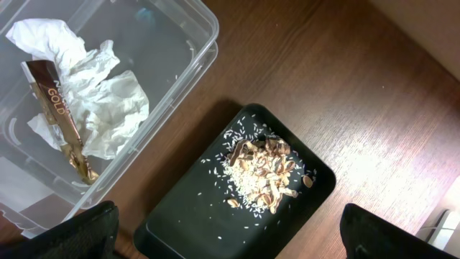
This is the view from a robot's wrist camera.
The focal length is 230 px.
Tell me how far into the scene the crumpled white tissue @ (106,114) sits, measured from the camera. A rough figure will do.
32 centimeters
